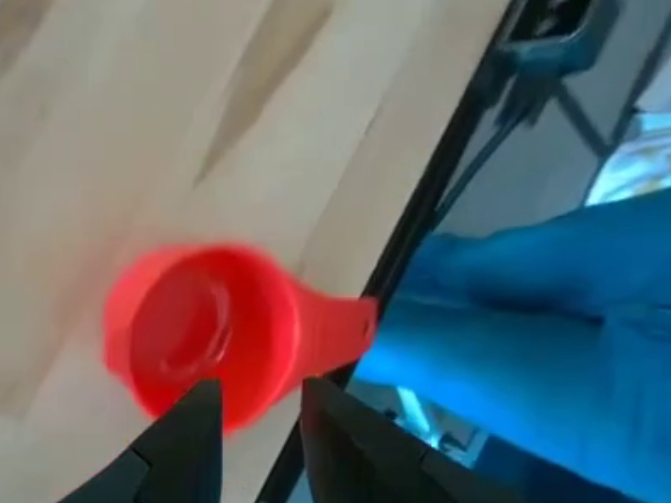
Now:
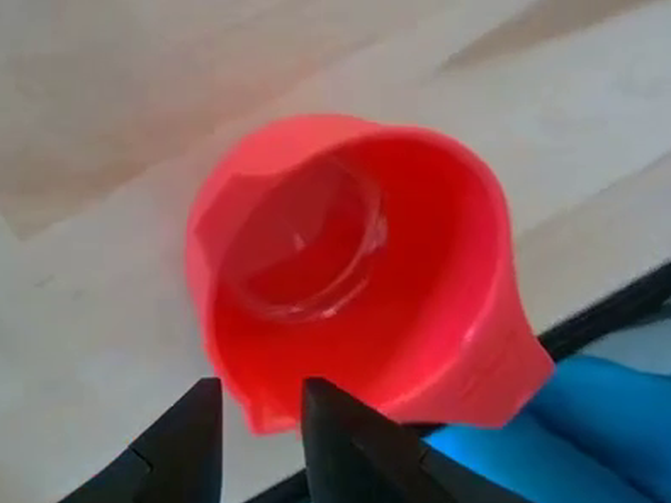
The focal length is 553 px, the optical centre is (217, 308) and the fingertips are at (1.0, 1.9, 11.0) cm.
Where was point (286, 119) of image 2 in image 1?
[128, 267]
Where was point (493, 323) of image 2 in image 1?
[305, 315]
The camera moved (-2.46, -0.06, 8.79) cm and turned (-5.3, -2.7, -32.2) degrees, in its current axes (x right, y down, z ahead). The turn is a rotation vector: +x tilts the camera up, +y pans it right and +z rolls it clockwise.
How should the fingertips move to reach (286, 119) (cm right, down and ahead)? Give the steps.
In image 1: (128, 267)
Lens distortion: small
Without the rotation = (128, 267) rotated by (5.3, 2.7, 32.2) degrees = (202, 183)
Shift in x = 202 - 286 = -84 px
Pixels from centre = 202 - 217 = -15 px
Depth = (focal length * move right - pixels from centre * move ahead) / shift = (553 * (-2.46) - (-15) * 8.79) / (-84) = (-1360.38 - (-131.85)) / (-84) = -1228.53 / (-84) = 14.6 cm
Right of the camera = (x - centre x) * depth / focal length = (286 - 217) * 14.6 / 553 = 1.8 cm
Down from the camera = (y - centre y) * depth / focal length = (119 - 308) * 14.6 / 553 = -5.0 cm
Offset = (right, down, depth) - fingertips = (1.8, -5.0, 14.6) - (1.0, 1.9, 11.0) = (0.8, -6.9, 3.6) cm
Between the fingers? no
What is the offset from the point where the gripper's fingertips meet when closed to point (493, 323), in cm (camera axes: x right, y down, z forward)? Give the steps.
In image 1: (305, 315)
Lens distortion: small
Without the rotation = (305, 315) rotated by (5.3, 2.7, 32.2) degrees = (327, 320)
Shift in x = 327 - 493 = -166 px
Pixels from centre = 327 - 217 = 110 px
Depth = (focal length * move right - pixels from centre * move ahead) / shift = (553 * (-2.46) - 110 * 8.79) / (-166) = (-1360.38 - 966.9) / (-166) = -2327.28 / (-166) = 14.0 cm
Right of the camera = (x - centre x) * depth / focal length = (493 - 217) * 14.0 / 553 = 7.0 cm
Down from the camera = (y - centre y) * depth / focal length = (323 - 308) * 14.0 / 553 = 0.4 cm
Offset = (right, down, depth) - fingertips = (7.0, 0.4, 14.0) - (1.0, 1.9, 11.0) = (6.0, -1.5, 3.0) cm
Between the fingers? no
